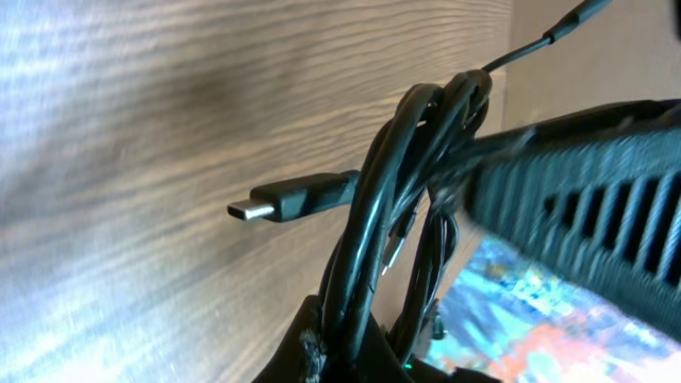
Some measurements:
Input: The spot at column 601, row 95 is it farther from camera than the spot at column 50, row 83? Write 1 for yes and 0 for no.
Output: 1
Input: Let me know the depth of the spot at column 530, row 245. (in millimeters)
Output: ~78mm.
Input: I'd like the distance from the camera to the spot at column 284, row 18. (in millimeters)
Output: ~253mm.
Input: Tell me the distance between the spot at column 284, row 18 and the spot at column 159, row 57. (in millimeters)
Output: ~102mm.
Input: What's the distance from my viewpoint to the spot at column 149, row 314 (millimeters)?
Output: ~211mm.
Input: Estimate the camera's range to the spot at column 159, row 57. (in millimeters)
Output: ~189mm.
